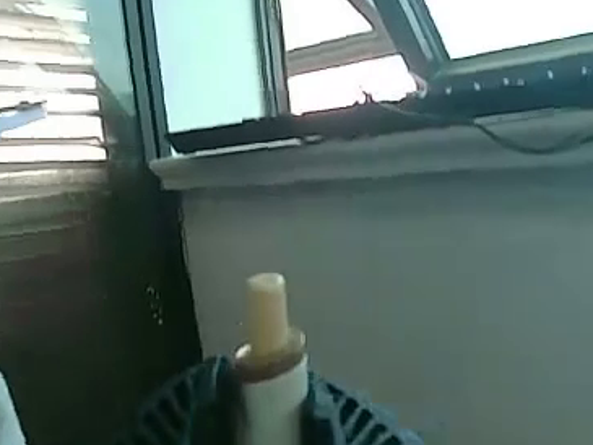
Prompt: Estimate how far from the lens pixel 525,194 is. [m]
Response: I'd say 0.455m.

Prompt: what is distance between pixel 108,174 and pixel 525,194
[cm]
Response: ~37.1cm

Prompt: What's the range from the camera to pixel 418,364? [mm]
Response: 551mm, roughly.

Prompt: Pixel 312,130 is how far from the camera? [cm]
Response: It's roughly 51.6cm from the lens.

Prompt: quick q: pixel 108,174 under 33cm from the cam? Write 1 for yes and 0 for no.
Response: 0

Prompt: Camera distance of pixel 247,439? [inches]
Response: I'd say 4.8in.

